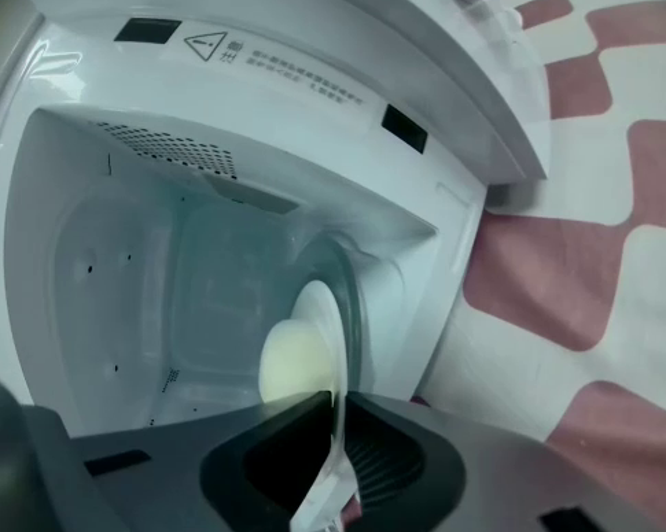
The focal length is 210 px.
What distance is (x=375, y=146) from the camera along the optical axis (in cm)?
7.2

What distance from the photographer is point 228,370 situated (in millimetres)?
310

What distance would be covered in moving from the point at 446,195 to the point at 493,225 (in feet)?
0.169

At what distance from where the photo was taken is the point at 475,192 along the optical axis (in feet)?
0.319

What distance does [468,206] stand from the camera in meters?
0.097

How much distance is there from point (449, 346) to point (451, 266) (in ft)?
0.183

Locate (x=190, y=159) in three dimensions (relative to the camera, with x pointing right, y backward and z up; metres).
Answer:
(-0.074, -0.093, 0.057)

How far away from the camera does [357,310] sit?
135 millimetres

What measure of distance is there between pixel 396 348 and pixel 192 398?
330 mm

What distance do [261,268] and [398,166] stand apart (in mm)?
274

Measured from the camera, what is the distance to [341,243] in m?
0.167

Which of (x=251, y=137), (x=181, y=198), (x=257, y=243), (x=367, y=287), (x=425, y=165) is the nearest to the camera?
(x=251, y=137)

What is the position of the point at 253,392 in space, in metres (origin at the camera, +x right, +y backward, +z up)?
(-0.136, -0.297, -0.209)

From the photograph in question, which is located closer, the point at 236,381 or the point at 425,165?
the point at 425,165

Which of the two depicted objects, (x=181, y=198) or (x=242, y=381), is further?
(x=242, y=381)

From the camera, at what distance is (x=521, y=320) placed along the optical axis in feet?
0.271

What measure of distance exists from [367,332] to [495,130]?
12.5cm

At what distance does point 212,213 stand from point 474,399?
0.341m

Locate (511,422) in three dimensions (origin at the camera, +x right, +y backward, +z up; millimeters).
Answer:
(92, -66, -78)

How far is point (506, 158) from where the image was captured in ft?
0.247

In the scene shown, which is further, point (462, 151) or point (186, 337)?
point (186, 337)

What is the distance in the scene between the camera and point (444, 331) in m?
0.124

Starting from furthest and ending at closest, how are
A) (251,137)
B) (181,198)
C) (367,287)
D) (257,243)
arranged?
(257,243), (181,198), (367,287), (251,137)
